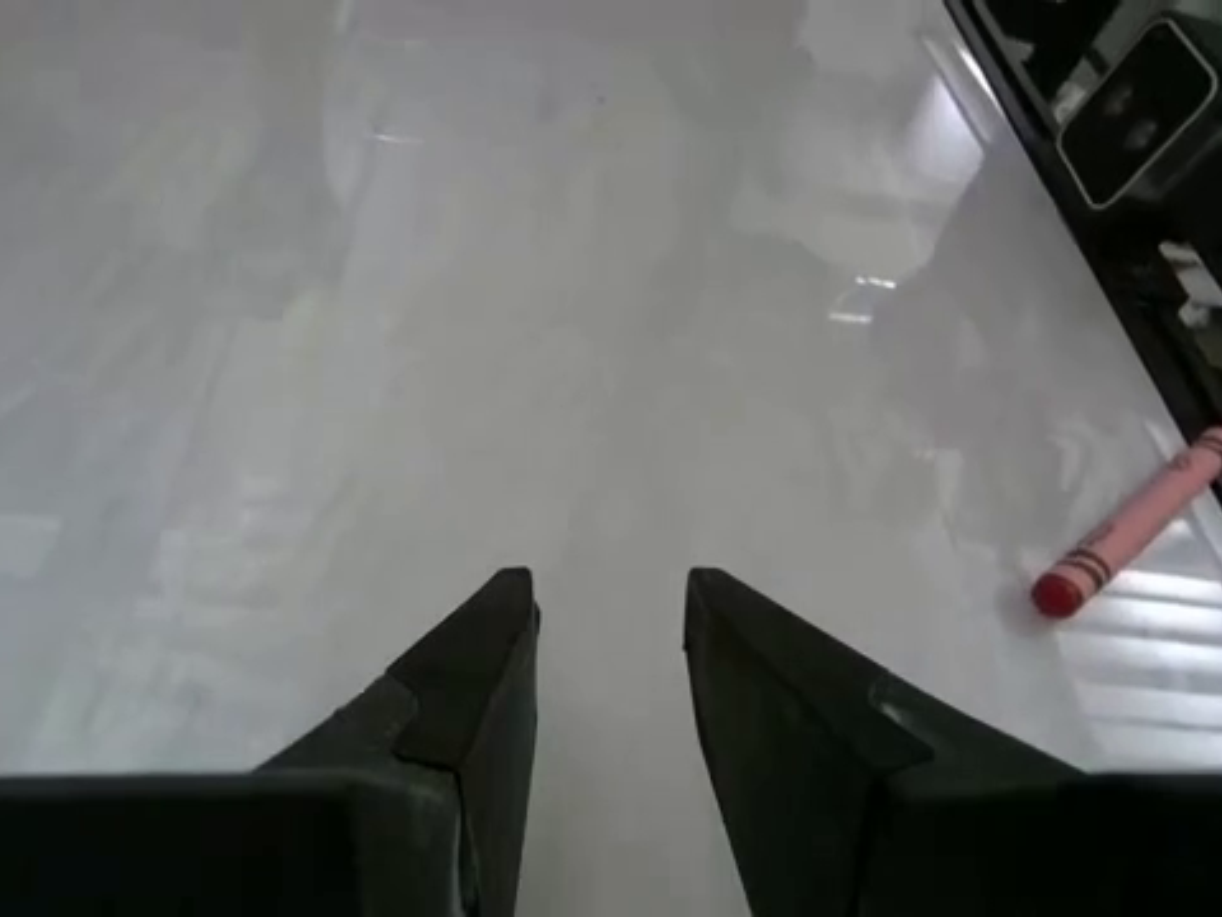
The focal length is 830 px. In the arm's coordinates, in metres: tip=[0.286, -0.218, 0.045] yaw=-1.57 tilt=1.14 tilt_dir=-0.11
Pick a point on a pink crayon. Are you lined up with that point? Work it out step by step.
Pink crayon: at (1090, 564)
Spot straight below the gripper: (544, 739)
Gap right in the image ~ 0.109 m
Gap up in the image ~ 0.040 m
Image right, in the arm's axes = (cos(yaw), sin(yaw)) = (cos(-1.57), sin(-1.57)) = (0.001, -1.000)
Image up, in the arm's axes = (-sin(yaw), cos(yaw)) = (1.000, 0.001)
Move = gap right * image right + gap up * image up = 0.109 * (0.001, -1.000) + 0.040 * (1.000, 0.001) = (0.040, -0.109) m
Target = tip + move = (0.286, -0.218) + (0.040, -0.109) = (0.326, -0.327) m
Distance to move = sqrt(0.040**2 + (-0.109)**2) = 0.116 m
Lined up (within 0.02 m)? 0.116 >= 0.02, so no
